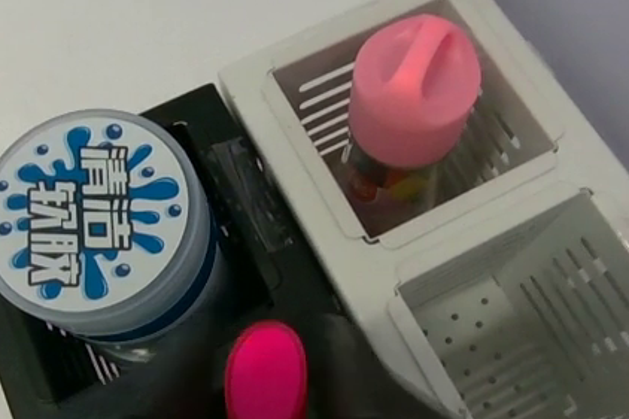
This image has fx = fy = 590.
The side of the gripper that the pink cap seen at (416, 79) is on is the right.
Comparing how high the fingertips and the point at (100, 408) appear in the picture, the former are higher.
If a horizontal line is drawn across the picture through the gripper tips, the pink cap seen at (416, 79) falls above it.
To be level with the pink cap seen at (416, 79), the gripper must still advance 2.9 inches.
